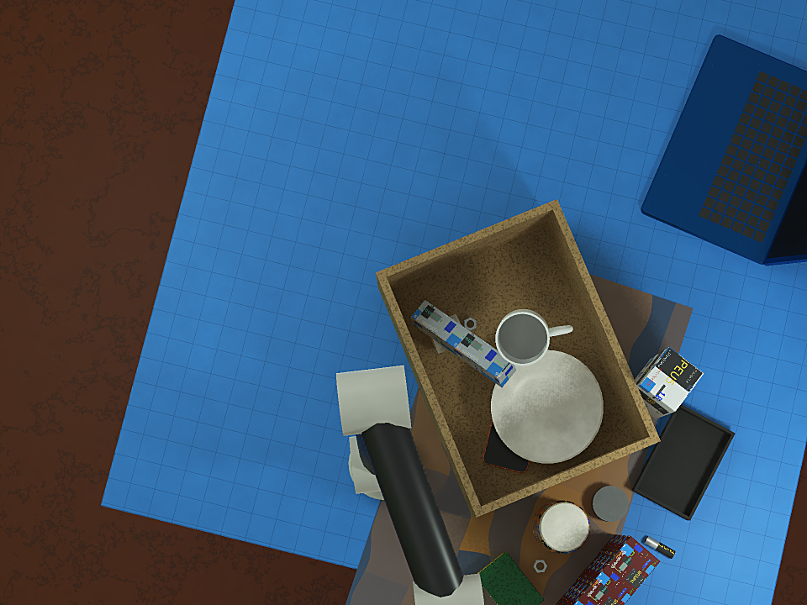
**Question:** How far is the box @ (463,343) from me, looking through this camera?
**Answer:** The box @ (463,343) sits about 8.6 feet away.

**Question:** Estimate, in the real 3D scene, the distance from the surface at (767,207) to the sponge @ (508,583).
**Answer:** It's about 2.4 feet.

**Question:** The box @ (463,343) is how far from the tray @ (683,462)?
**Answer:** It comes to 1.4 feet.

**Question:** How far are the surface at (755,111) and the surface at (345,360) from each other?
**Answer:** Approximately 2.6 feet.

**Question:** Tell me the distance from the viewpoint to the tray @ (683,462).
**Answer:** 8.9 feet, roughly.

**Question:** Tell me the distance from the viewpoint to the sponge @ (508,583).
**Answer:** Approximately 8.7 feet.

**Question:** Taking depth into account, what's the distance between the surface at (714,80) and the surface at (553,333)?
**Answer:** Around 1.8 feet.

**Question:** I'm checking: the surface at (630,434) further than 3.8 feet from the camera? Return a boolean.
**Answer:** true

